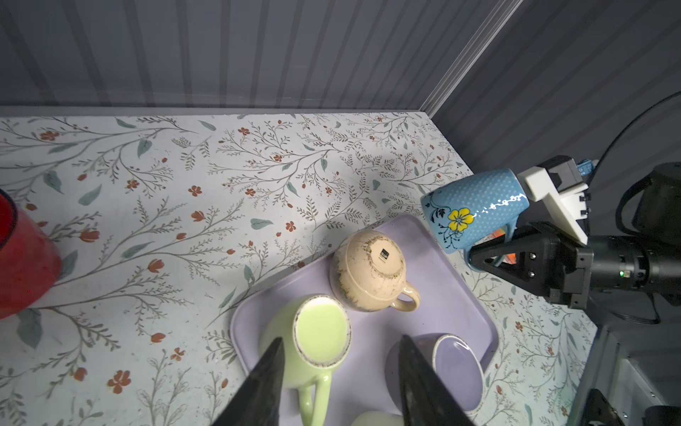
Sweeping the purple mug at (455,362) closer to the green mug at (310,323): fingers go on which side of the purple mug at (455,362), left or right, in the camera view? -> right
To wedge a folded napkin into the gap between the beige mug at (367,272) and the blue mug at (479,205), which side of the blue mug at (479,205) should it go against, from the camera's view: left or right? -> left
If the image were mirrored left to right before planning, on which side, left or right, would the blue mug at (479,205) appear? -> left
In a Cartesian frame with y pointing up over the image, would subtracting the y of the blue mug at (479,205) from the y of the purple mug at (455,362) give a positive or negative number? -> negative
Leave the leftmost of the two items and take the other. Which one gets taken, the green mug at (310,323) or the purple mug at (455,362)? -> the purple mug
